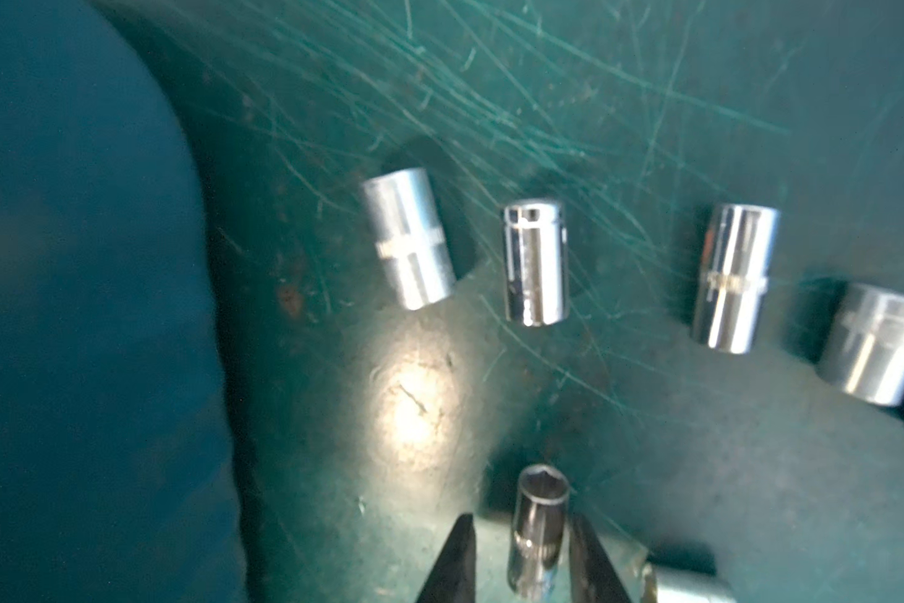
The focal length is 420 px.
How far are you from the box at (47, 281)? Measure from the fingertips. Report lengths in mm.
92 mm
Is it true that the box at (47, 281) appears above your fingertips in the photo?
yes
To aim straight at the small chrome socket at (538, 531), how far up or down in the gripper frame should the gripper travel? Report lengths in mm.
9 mm up
